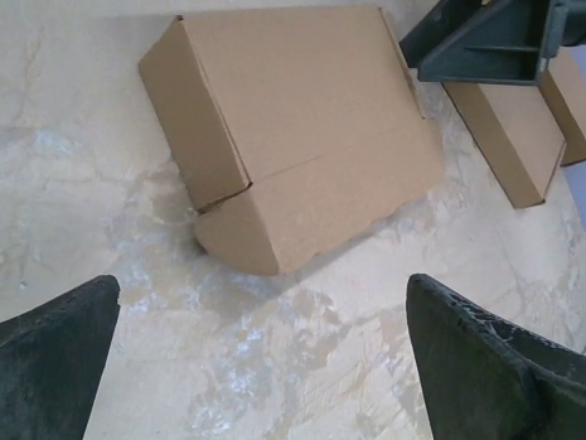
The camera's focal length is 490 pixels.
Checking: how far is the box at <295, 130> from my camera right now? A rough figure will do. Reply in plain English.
0.27 m from the camera.

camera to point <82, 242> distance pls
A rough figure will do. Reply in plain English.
Estimated at 0.24 m.

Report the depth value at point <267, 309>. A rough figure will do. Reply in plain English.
It's roughly 0.30 m from the lens.

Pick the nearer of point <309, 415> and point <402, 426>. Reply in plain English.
Point <309, 415> is nearer.

